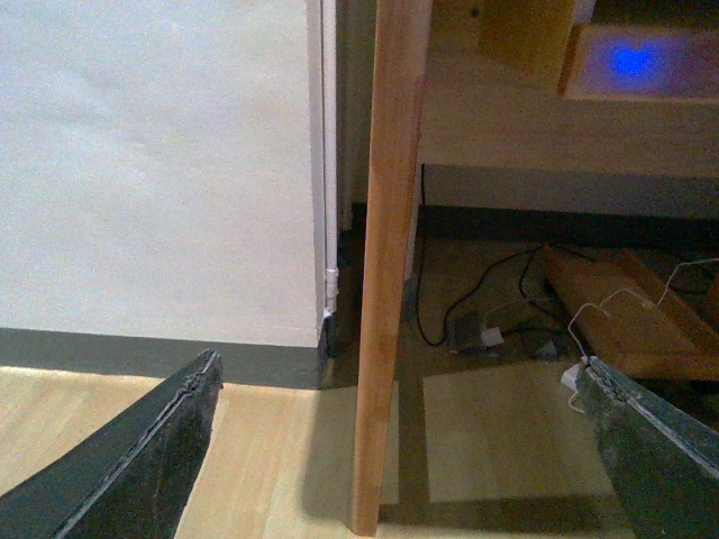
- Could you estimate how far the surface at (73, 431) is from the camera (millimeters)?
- approximately 902 mm
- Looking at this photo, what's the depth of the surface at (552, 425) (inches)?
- approximately 37.6 in
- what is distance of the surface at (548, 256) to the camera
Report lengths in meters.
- approximately 1.400 m
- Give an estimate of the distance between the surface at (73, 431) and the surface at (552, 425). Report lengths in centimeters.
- approximately 99.5 cm
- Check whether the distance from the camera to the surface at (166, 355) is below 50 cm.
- no
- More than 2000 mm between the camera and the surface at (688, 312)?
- no
